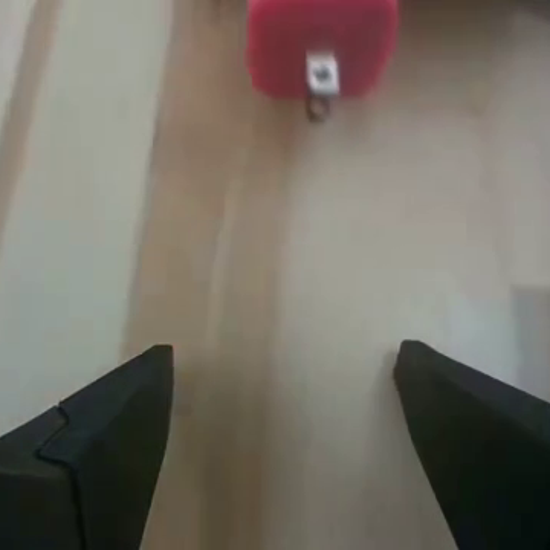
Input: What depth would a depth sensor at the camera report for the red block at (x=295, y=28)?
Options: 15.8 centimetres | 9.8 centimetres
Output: 9.8 centimetres
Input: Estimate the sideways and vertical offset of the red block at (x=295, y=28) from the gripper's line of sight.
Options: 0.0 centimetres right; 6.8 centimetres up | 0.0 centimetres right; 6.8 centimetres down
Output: 0.0 centimetres right; 6.8 centimetres up
